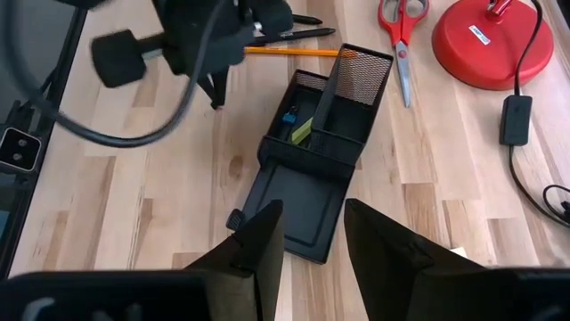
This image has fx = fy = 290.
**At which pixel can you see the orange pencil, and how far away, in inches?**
<285, 52>, 16 in

